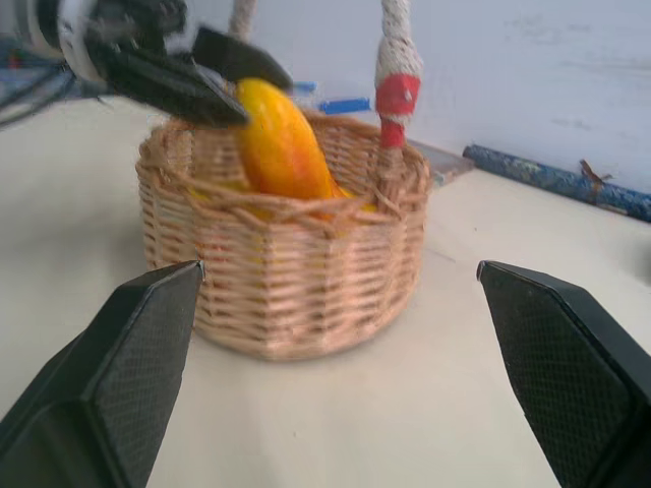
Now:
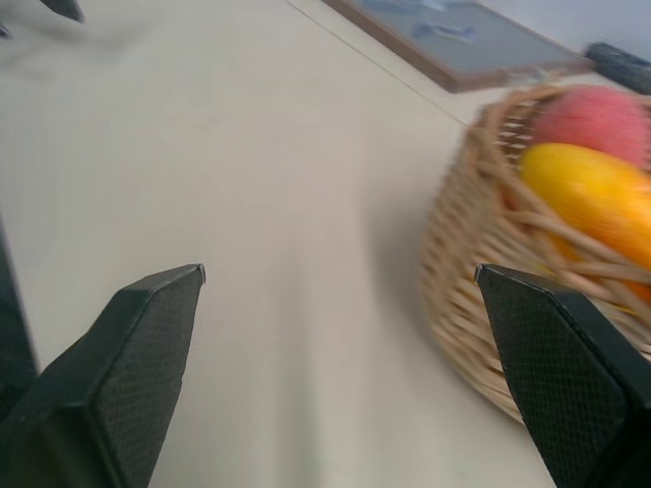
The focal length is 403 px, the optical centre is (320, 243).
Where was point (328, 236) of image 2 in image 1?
[317, 414]
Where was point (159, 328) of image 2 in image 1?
on the gripper
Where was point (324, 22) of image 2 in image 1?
hidden
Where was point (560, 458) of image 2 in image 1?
on the gripper
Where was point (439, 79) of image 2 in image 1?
hidden
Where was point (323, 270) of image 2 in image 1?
[329, 470]
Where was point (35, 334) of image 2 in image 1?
out of view
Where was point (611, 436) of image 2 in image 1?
on the gripper
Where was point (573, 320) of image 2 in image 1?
on the gripper
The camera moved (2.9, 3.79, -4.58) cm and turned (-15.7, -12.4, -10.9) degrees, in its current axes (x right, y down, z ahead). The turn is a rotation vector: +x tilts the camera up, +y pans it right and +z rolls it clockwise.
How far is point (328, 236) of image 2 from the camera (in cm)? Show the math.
In image 1: (317, 414)
Lens distortion: small
With the camera's turn undone = (317, 414) rotated by (15.7, 12.4, 10.9) degrees = (382, 301)
Parallax in y = 301 - 236 = 65 px
Pixels from centre = 301 - 243 = 58 px
Depth = (focal length · move down - pixels from centre · move ahead) / parallax = (403 · 3.79 - 58 · (-4.58)) / 65 = (1527.37 - (-265.64)) / 65 = 1793.01 / 65 = 27.6 cm
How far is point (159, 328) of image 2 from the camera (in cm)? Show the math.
In image 1: it moves with the camera, so can't triangulate
Estimated depth ≈ 7.3 cm
